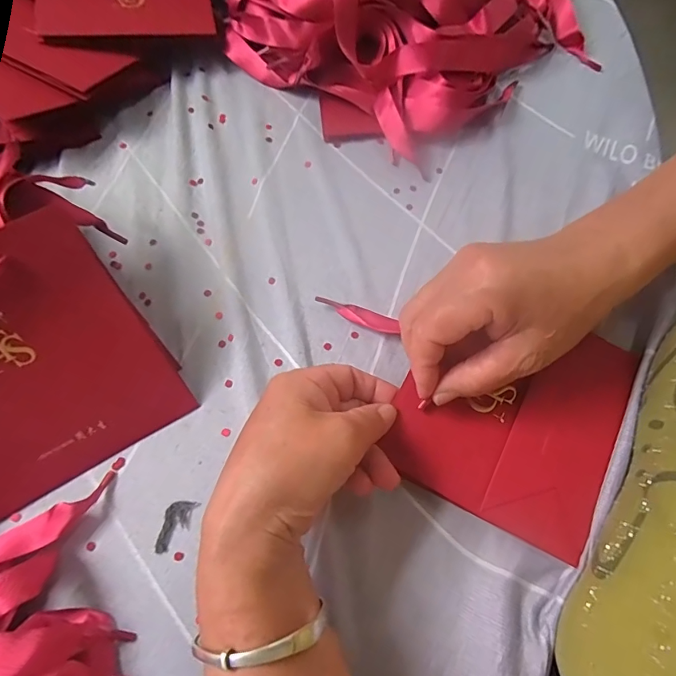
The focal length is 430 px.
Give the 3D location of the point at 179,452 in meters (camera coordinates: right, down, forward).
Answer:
(-0.100, 0.073, 0.281)

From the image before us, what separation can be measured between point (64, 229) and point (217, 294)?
0.10 meters

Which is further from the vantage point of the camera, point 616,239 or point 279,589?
point 616,239

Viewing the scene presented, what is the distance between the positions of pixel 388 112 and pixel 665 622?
14.41 inches

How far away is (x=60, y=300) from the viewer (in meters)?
0.26

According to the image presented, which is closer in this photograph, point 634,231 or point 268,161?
point 634,231

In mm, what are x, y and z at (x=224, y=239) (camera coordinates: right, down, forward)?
(-86, -75, 344)

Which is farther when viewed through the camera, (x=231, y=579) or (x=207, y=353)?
(x=207, y=353)

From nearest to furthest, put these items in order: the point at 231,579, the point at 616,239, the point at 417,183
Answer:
the point at 231,579 → the point at 616,239 → the point at 417,183

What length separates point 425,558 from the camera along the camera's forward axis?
0.24 m

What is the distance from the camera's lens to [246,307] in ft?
1.04

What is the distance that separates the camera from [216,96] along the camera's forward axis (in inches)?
16.11

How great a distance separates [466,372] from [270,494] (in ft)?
0.39

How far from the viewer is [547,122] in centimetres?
36.8

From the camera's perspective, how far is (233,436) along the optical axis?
0.28m

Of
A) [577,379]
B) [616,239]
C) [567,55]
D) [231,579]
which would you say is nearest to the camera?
[231,579]

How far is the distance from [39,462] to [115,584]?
87mm

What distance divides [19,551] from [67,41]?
0.39 metres

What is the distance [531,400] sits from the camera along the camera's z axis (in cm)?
26.2

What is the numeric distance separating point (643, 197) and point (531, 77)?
0.22m

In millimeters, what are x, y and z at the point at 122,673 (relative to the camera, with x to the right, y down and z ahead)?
(-114, 179, 232)

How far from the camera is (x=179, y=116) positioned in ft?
1.31

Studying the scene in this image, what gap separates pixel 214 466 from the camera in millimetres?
277
